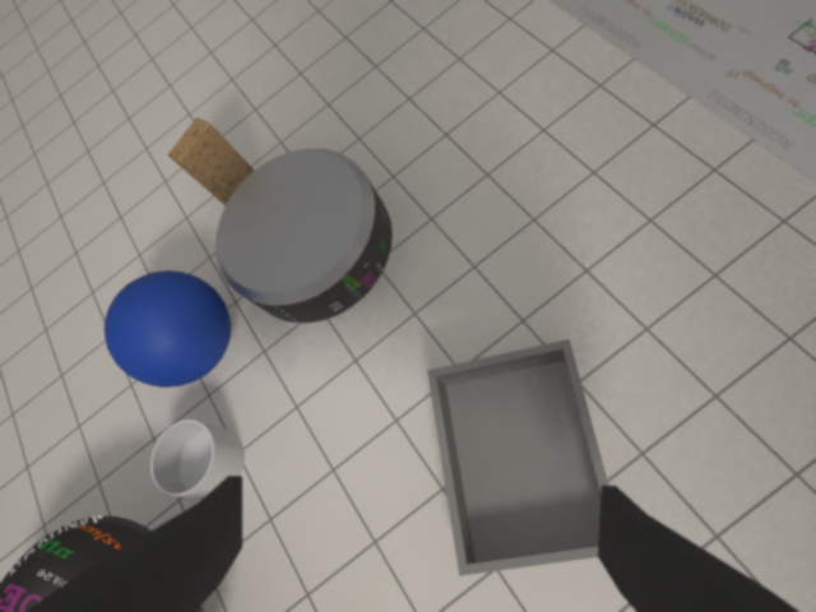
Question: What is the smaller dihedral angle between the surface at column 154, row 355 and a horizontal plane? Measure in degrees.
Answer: 51 degrees.

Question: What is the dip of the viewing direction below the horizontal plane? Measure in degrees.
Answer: 63 degrees.

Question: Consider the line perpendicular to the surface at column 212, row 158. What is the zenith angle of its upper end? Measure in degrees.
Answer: 90 degrees.

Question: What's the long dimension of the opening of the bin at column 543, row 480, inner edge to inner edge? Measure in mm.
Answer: 71 mm.

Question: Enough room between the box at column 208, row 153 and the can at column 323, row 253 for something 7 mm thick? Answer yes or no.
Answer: Yes.

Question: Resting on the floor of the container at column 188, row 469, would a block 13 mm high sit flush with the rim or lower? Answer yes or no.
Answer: Yes.

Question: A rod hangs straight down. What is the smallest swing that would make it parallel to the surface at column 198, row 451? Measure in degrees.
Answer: 90 degrees.

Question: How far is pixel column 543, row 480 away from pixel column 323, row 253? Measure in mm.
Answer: 135 mm.

